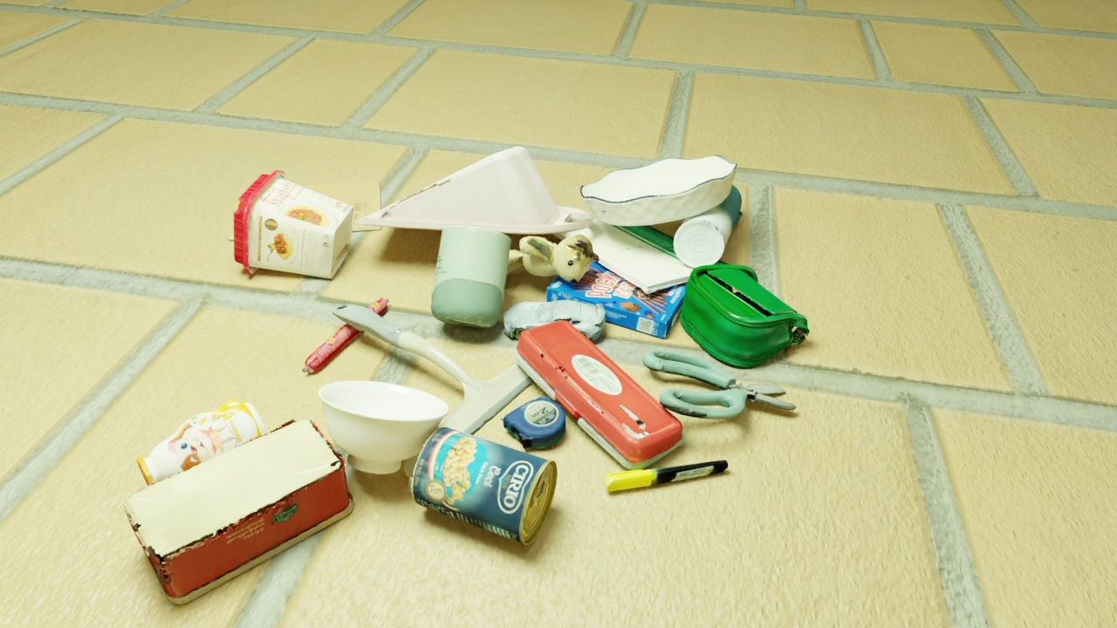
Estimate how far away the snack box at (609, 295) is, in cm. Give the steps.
Opposite edges: (548, 285), (677, 316)
Real span parallel to the image plane ≈ 16.4 cm
Apparent span = √((677 − 548)² + (316 − 285)²) = 133 px
Focal length ≈ 800 px
Distance from the camera = focal length × real span / apparent span = 800 × 16.4 / 133 = 98.6 cm
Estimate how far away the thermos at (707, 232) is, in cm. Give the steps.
Opposite edges: (673, 249), (741, 203)
Real span parallel to the image plane ≈ 11.1 cm
Apparent span = √((741 − 673)² + (249 − 203)²) = 82 px
Distance from the camera = focal length × real span / apparent span = 800 × 11.1 / 82 = 108.3 cm
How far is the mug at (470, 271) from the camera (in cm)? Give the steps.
Opposite edges: (477, 227), (462, 325)
Real span parallel to the image plane ≈ 11.6 cm
Apparent span = √((477 − 462)² + (325 − 227)²) = 99 px
Distance from the camera = focal length × real span / apparent span = 800 × 11.6 / 99 = 93.7 cm
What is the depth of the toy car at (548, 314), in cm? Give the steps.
Opposite edges: (503, 319), (605, 320)
Real span parallel to the image plane ≈ 12.0 cm
Apparent span = √((605 − 503)² + (320 − 319)²) = 102 px
Distance from the camera = focal length × real span / apparent span = 800 × 12.0 / 102 = 94.1 cm
